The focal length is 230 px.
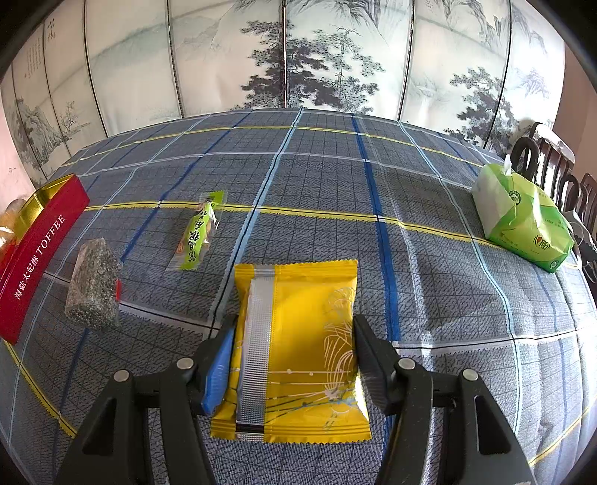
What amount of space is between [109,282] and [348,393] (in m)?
0.161

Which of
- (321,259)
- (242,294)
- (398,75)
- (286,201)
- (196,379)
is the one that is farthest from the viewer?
(398,75)

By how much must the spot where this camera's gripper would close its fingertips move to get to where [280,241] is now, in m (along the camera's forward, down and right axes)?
(0.035, -0.048, -0.011)

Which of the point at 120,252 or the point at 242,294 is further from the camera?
the point at 120,252

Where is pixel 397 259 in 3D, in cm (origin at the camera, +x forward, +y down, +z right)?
(15.4, 0.1, 7.4)

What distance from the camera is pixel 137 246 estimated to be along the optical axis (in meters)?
0.163

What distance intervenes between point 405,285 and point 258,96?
3.016 ft

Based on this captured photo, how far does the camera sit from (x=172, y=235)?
0.558 ft

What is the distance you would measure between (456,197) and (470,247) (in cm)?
8.7

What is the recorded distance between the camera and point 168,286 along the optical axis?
13.9cm

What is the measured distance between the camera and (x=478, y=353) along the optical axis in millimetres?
102

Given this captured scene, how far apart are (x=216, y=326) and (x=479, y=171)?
1.440 feet

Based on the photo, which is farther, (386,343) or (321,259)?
(321,259)

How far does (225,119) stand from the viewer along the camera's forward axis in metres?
0.372

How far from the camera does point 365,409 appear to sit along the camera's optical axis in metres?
0.077

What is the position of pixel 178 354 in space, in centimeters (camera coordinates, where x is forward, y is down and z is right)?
(11.1, 5.5, -6.6)

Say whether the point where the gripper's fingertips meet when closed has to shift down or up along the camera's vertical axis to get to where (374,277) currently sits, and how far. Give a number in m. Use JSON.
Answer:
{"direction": "up", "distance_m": 0.024}

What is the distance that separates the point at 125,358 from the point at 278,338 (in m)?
0.102

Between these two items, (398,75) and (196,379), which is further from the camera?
(398,75)

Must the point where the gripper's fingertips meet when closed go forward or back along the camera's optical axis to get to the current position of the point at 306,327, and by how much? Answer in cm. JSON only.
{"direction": "back", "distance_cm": 2.8}

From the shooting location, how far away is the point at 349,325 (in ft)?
0.336

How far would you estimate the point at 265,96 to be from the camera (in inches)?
29.02

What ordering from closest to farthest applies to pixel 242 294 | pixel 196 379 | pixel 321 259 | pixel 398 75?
pixel 196 379
pixel 242 294
pixel 321 259
pixel 398 75

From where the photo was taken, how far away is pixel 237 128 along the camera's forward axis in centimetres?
33.1

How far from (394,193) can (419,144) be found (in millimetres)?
200

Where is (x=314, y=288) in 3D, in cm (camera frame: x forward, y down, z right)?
(11.6, 1.6, 1.0)

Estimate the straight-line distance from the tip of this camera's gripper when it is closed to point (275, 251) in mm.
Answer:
52
